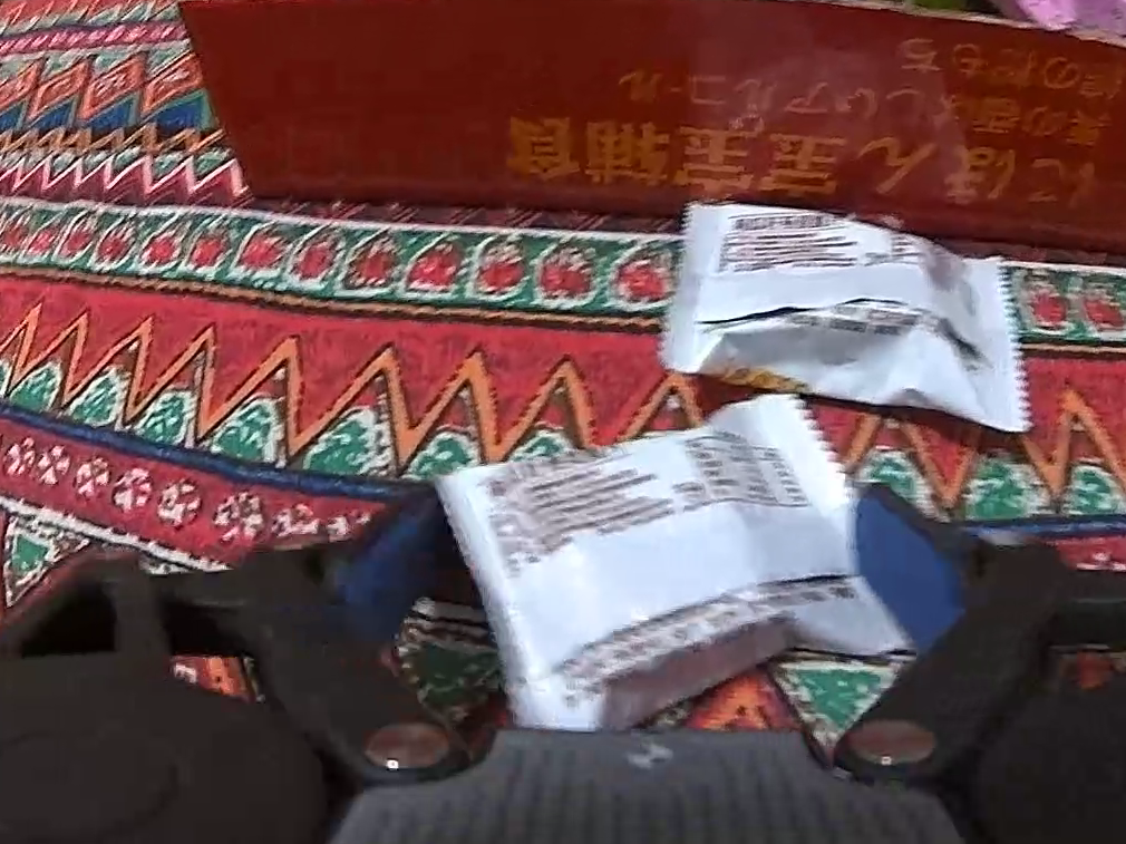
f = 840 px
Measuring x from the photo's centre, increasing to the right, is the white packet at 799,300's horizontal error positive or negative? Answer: Positive
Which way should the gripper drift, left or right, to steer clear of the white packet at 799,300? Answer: Left
